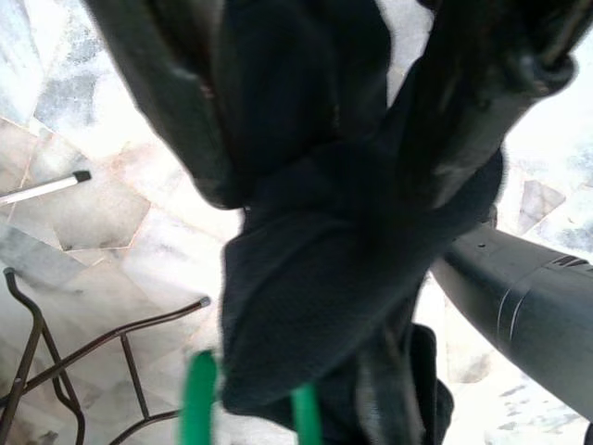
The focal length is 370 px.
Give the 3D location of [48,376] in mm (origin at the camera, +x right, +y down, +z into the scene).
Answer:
(-550, 328, 818)

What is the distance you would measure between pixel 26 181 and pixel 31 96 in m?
0.214

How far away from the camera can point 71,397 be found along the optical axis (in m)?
1.045

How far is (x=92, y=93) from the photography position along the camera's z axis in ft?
2.551

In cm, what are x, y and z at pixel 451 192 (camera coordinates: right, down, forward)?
(3.6, -0.9, 8.5)

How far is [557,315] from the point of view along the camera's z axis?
0.223m

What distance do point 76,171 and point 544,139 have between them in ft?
3.338

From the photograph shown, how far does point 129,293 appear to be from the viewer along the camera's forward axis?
1.013m

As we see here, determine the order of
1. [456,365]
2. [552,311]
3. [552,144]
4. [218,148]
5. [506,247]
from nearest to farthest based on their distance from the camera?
1. [218,148]
2. [552,311]
3. [506,247]
4. [552,144]
5. [456,365]

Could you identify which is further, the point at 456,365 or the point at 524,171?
the point at 456,365

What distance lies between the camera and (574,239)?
0.810 meters

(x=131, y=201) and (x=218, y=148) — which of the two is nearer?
(x=218, y=148)

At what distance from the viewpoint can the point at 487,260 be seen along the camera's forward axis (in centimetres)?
29.0

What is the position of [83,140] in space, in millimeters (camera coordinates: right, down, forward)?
(-476, -201, 827)

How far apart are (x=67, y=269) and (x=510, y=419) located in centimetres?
135.0

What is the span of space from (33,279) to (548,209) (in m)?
1.321

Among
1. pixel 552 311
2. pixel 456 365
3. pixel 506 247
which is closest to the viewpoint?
pixel 552 311

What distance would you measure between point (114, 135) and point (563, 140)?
0.937 m

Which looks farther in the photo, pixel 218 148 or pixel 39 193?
pixel 39 193

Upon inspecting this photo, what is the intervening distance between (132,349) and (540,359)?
1162mm

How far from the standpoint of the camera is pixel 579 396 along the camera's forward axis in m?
0.209

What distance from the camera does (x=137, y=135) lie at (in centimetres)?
80.9

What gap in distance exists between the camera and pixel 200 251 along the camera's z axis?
3.071 ft
